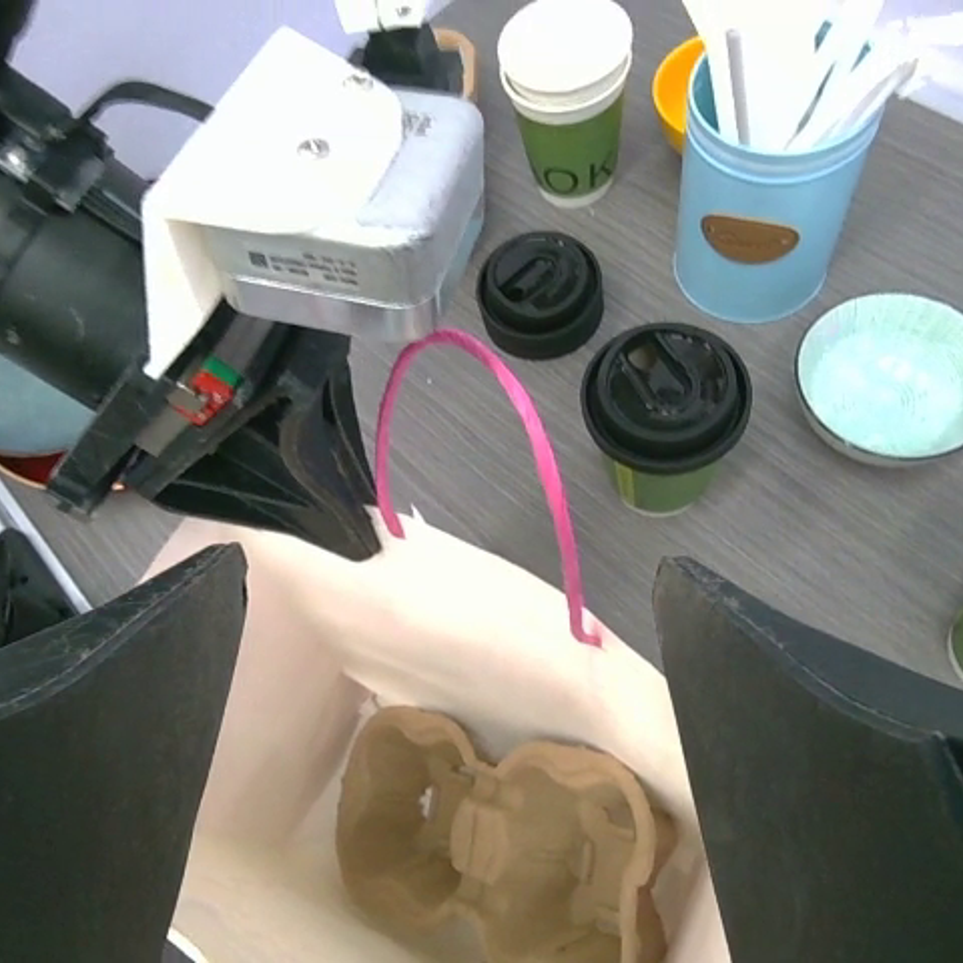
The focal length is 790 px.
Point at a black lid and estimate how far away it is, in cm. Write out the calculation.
Pixel: (540, 291)
Opposite edges: (540, 233), (540, 358)
Size in the image = 358 − 233 = 125 px
Actual size ≈ 8.8 cm
Distance from the camera = focal length × actual size ÷ size in the image = 790 × 8.8 ÷ 125 = 55.6 cm
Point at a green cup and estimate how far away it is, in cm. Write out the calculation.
Pixel: (562, 49)
Opposite edges: (514, 104), (622, 104)
Size in the image = 622 − 514 = 108 px
Actual size ≈ 7.4 cm
Distance from the camera = focal length × actual size ÷ size in the image = 790 × 7.4 ÷ 108 = 54.1 cm
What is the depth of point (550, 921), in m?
0.36
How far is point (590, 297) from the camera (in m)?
0.54
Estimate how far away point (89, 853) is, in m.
0.09
